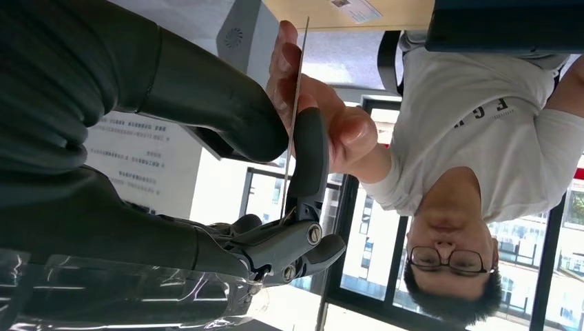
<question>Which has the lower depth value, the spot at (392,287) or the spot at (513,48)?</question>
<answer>Between the spot at (392,287) and the spot at (513,48), the one that comes first in depth is the spot at (513,48).</answer>
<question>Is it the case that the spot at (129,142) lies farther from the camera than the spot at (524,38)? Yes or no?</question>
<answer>yes</answer>
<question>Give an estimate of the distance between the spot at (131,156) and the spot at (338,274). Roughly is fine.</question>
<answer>The spot at (338,274) lies at a distance from the spot at (131,156) of about 281 centimeters.</answer>
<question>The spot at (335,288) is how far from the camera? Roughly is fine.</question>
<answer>The z-distance from the camera to the spot at (335,288) is 361 centimeters.</answer>
